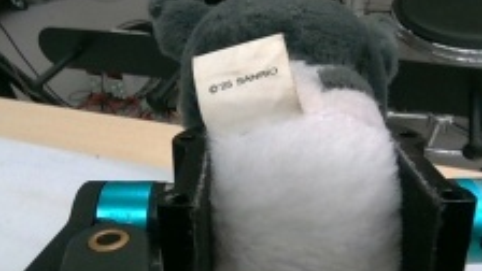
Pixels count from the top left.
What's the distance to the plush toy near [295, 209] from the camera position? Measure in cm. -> 8.5 cm.
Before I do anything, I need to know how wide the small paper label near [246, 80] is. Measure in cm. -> 2.0 cm.
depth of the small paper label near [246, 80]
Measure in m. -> 0.094 m.
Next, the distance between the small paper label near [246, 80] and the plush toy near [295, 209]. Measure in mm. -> 28 mm.
